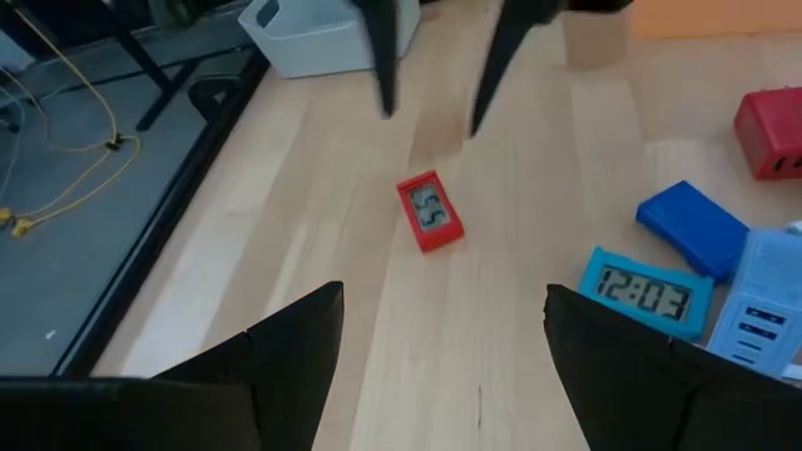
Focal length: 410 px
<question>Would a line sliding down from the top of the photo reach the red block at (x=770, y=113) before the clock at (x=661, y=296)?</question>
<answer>yes</answer>
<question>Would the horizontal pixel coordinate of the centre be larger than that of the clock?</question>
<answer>no</answer>
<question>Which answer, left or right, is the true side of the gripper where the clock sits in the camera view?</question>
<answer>right</answer>
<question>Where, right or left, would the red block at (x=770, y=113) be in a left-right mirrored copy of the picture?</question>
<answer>left</answer>
